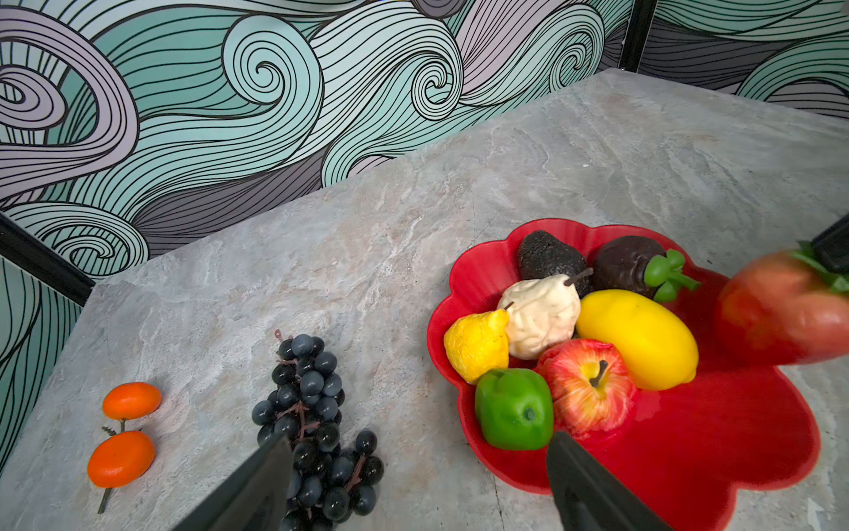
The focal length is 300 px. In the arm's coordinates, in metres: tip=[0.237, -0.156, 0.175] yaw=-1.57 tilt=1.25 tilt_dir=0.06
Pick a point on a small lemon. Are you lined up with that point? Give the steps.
Small lemon: pixel (476, 336)
Going straight down, the gripper lands at: (459, 519)
Gap right in the image: about 0.028 m
Gap up in the image: about 0.097 m
Image right, in the arm's axes = (cos(yaw), sin(yaw)) = (cos(-1.57), sin(-1.57)) = (0.001, -1.000)
Image up, in the arm's axes = (-sin(yaw), cos(yaw)) = (1.000, 0.001)
Move = gap right * image right + gap up * image up = 0.028 * (0.001, -1.000) + 0.097 * (1.000, 0.001) = (0.097, -0.028) m
Goal = tip + move = (0.237, -0.156) + (0.097, -0.028) = (0.334, -0.184) m
Length of the move = sqrt(0.097^2 + (-0.028)^2) = 0.101 m
Lined up (within 0.02 m)? 0.101 >= 0.02, so no
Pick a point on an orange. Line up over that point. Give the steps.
Orange: pixel (122, 458)
Going straight down, the gripper lands at: (459, 519)
Gap right in the image: about -0.295 m
Gap up in the image: about 0.044 m
Image right, in the arm's axes = (cos(yaw), sin(yaw)) = (cos(-1.57), sin(-1.57)) = (0.001, -1.000)
Image up, in the arm's axes = (-sin(yaw), cos(yaw)) = (1.000, 0.001)
Move = gap right * image right + gap up * image up = -0.295 * (0.001, -1.000) + 0.044 * (1.000, 0.001) = (0.044, 0.295) m
Goal = tip + move = (0.237, -0.156) + (0.044, 0.295) = (0.281, 0.139) m
Length of the move = sqrt(0.044^2 + 0.295^2) = 0.298 m
Already lined up (within 0.02 m)? 0.298 >= 0.02, so no
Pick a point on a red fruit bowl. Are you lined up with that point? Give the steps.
Red fruit bowl: pixel (723, 434)
Going straight down, the gripper lands at: (459, 519)
Gap right in the image: about 0.181 m
Gap up in the image: about 0.035 m
Image right, in the arm's axes = (cos(yaw), sin(yaw)) = (cos(-1.57), sin(-1.57)) = (0.001, -1.000)
Image up, in the arm's axes = (-sin(yaw), cos(yaw)) = (1.000, 0.001)
Move = gap right * image right + gap up * image up = 0.181 * (0.001, -1.000) + 0.035 * (1.000, 0.001) = (0.035, -0.181) m
Goal = tip + move = (0.237, -0.156) + (0.035, -0.181) = (0.272, -0.337) m
Length of the move = sqrt(0.035^2 + (-0.181)^2) = 0.184 m
Lined up (within 0.02 m)? 0.184 >= 0.02, so no
